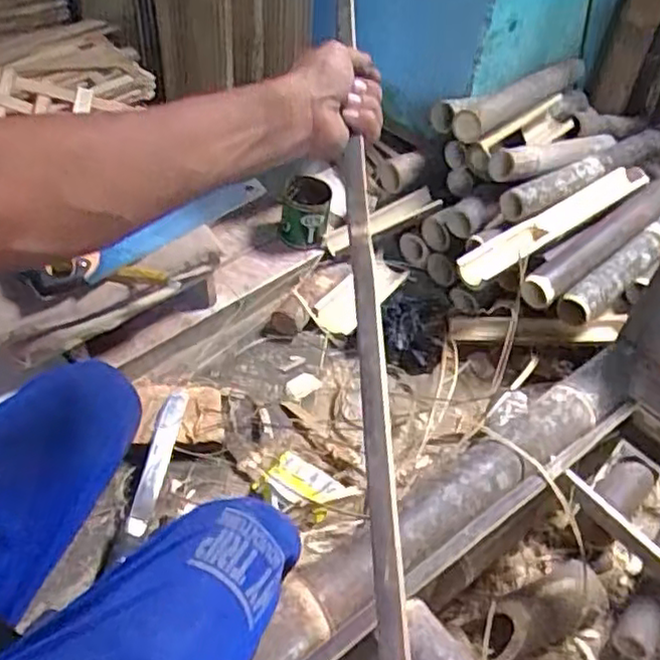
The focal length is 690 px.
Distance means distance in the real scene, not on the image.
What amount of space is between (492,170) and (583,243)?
0.750ft

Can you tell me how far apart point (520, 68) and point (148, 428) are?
47.88 inches

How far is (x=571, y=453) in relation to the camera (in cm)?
80.8

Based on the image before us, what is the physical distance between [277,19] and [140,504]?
1.60m

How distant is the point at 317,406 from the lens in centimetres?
121.7

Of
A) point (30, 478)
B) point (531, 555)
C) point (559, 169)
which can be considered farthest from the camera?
point (559, 169)

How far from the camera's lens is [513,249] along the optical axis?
4.189ft

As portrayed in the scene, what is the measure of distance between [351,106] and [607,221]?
0.93 m

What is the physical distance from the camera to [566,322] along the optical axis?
49.42 inches

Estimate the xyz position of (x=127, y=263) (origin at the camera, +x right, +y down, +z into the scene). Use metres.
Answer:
(-0.318, -0.105, 1.071)

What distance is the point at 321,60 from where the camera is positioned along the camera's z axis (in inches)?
19.87

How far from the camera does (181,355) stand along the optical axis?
4.048ft

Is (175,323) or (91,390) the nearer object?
(91,390)

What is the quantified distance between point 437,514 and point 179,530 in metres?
0.27

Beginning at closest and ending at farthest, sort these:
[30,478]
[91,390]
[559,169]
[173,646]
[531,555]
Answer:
[173,646]
[30,478]
[91,390]
[531,555]
[559,169]

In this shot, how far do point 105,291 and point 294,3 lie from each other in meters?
1.43

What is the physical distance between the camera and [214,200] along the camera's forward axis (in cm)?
119.9

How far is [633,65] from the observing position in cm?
189.1

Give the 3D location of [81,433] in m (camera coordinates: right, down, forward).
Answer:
(-0.239, 0.099, 0.666)

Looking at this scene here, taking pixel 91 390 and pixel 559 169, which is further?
pixel 559 169

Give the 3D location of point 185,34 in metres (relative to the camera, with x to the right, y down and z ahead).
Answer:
(-0.362, -0.740, 1.691)

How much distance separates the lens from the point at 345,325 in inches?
51.98

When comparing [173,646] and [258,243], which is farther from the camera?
[258,243]
